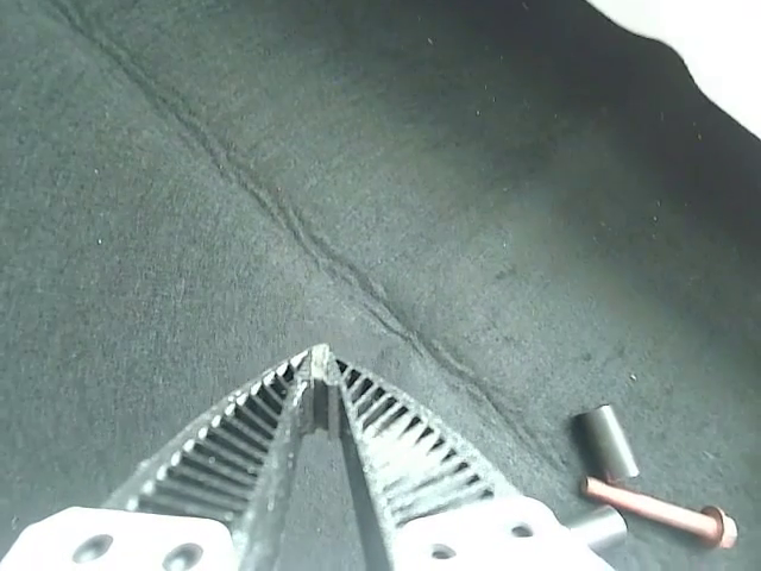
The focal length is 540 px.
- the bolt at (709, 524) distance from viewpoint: 9 inches.
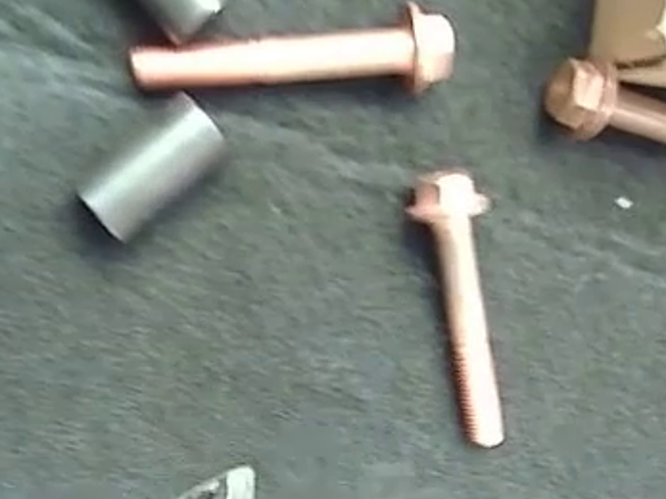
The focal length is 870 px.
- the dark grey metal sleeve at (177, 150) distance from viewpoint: 7 inches.
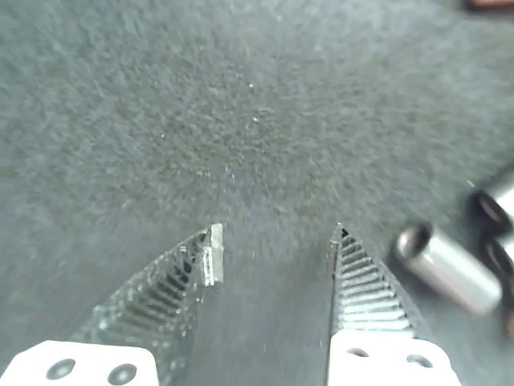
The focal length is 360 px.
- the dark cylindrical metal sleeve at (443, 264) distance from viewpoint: 5 inches.
